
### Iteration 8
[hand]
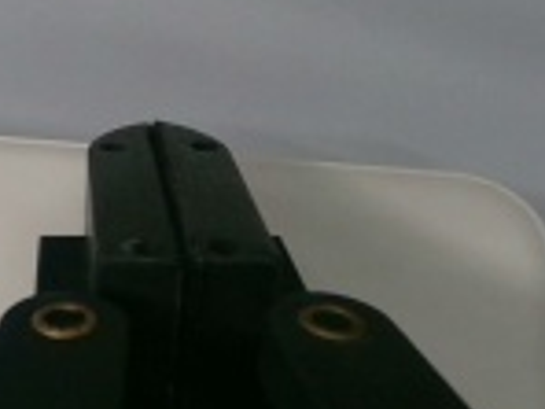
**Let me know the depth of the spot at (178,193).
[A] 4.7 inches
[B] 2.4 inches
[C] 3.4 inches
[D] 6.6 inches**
C

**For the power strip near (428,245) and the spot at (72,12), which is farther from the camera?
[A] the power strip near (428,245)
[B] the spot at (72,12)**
B

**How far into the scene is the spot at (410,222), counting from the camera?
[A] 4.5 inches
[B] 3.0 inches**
A

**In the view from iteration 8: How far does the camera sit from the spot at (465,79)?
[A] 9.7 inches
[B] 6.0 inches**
B

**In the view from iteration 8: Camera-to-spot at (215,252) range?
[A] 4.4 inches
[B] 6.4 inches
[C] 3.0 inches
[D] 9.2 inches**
C


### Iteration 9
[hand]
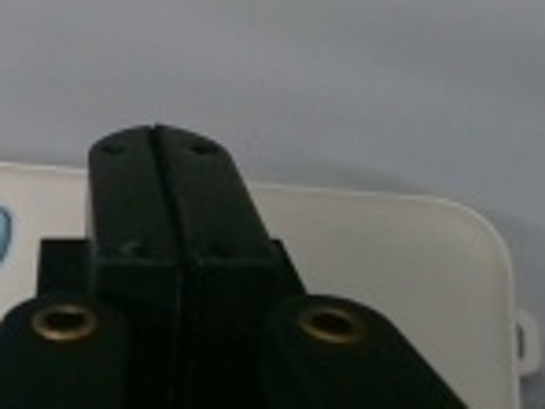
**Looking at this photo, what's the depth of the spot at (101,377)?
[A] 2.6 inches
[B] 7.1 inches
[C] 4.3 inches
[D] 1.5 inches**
A

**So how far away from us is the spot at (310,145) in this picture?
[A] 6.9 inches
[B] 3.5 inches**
A

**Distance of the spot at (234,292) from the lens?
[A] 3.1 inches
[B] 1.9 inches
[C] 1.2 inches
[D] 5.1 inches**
A

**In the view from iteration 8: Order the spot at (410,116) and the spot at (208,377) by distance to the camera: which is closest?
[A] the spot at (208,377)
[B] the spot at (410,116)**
A

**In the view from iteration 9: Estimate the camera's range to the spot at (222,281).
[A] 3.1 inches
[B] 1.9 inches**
A

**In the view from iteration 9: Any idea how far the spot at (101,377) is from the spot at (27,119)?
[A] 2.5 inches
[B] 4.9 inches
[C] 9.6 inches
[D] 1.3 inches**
B

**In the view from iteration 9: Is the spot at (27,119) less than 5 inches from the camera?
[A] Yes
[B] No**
B

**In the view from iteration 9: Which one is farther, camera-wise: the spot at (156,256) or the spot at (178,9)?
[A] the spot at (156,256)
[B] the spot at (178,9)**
B

